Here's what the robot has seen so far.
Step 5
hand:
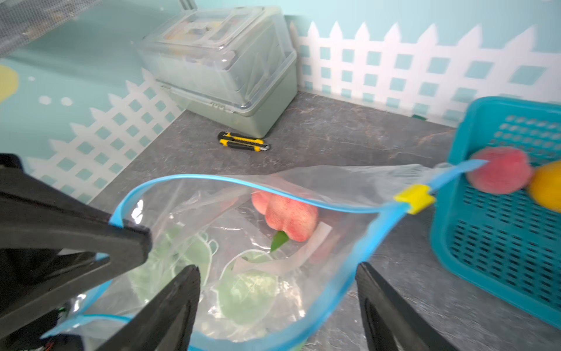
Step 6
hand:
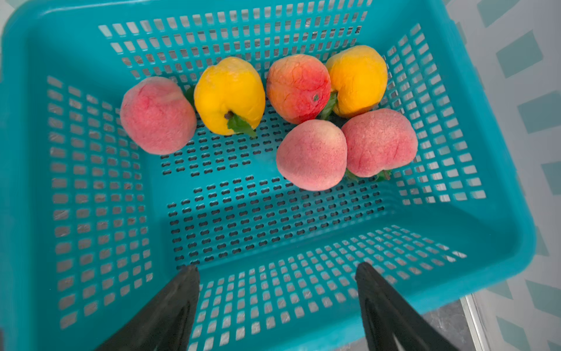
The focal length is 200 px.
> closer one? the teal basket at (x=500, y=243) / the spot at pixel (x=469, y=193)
teal basket at (x=500, y=243)
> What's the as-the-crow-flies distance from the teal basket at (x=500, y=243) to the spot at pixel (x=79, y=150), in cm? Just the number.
33.9
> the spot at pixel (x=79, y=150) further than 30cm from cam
no
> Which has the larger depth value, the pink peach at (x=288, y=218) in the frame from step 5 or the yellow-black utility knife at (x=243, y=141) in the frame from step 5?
yellow-black utility knife
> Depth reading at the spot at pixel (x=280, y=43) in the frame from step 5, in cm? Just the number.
44.3
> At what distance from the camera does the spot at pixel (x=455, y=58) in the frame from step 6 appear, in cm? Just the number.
17.9
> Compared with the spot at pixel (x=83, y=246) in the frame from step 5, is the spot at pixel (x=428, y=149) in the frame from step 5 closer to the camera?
no
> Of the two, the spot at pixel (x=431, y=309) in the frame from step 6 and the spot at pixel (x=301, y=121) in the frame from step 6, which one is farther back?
spot at pixel (x=301, y=121) in the frame from step 6
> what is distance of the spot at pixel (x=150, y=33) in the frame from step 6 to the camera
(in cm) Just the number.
17.4
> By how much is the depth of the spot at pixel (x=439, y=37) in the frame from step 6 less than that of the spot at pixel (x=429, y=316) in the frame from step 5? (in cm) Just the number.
8.2
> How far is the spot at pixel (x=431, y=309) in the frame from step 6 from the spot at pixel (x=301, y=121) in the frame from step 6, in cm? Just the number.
18.3
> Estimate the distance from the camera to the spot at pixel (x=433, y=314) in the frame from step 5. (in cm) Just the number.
26.8
